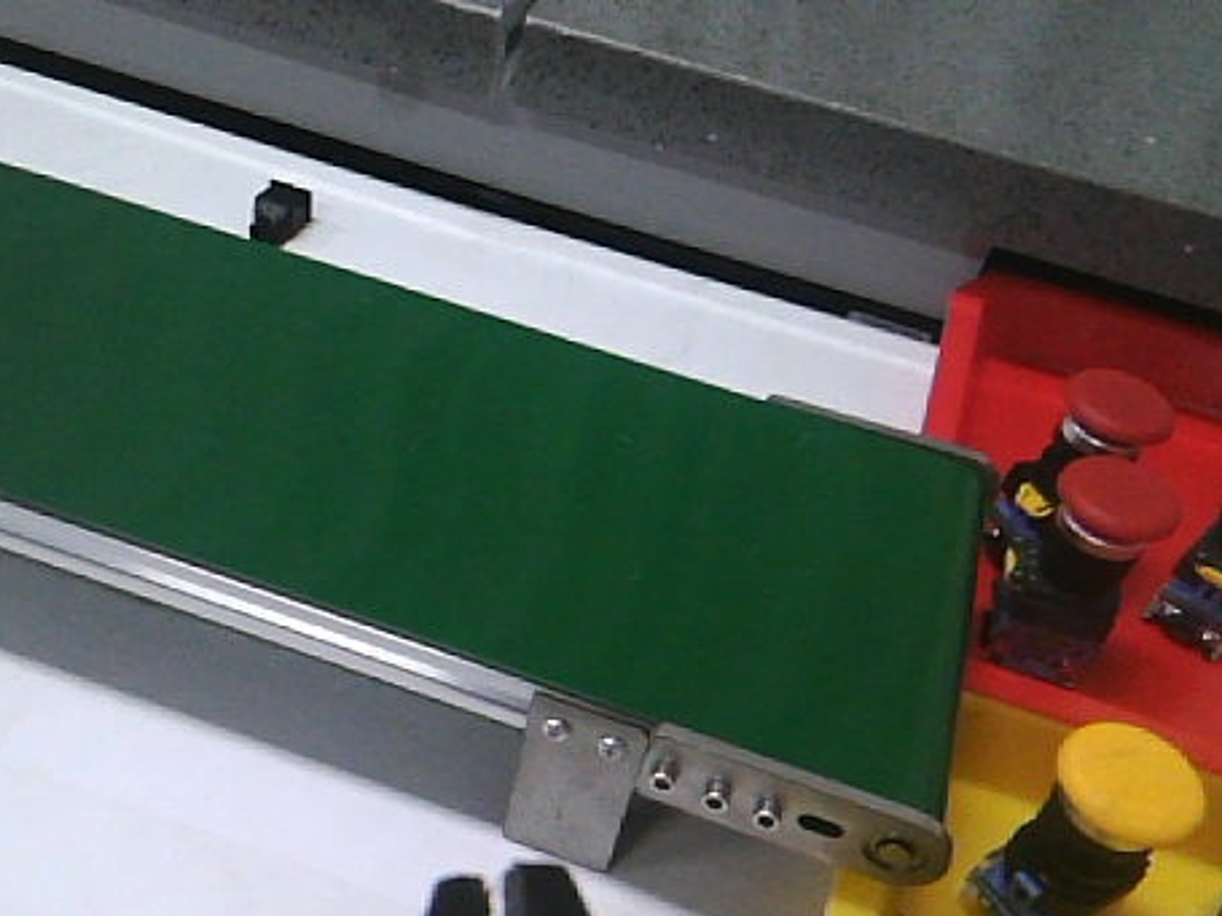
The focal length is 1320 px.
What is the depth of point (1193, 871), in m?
0.416
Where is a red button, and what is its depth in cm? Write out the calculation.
Pixel: (1123, 409)
Opposite edges: (1070, 408), (1172, 408)
Apparent span = 1172 - 1070 = 102 px
True span ≈ 3.4 cm
Depth = focal length × true span / apparent span = 1320 × 3.4 / 102 = 44.0 cm
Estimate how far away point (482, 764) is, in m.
0.417
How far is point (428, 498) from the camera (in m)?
0.394
